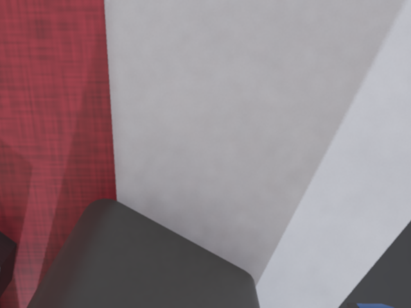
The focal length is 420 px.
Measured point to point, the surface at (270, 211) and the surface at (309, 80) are 7 centimetres apart.
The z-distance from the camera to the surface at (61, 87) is 19 centimetres.
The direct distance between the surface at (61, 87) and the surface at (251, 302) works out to 13 centimetres.
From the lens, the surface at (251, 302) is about 20 centimetres away.
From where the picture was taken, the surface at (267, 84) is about 19 centimetres away.
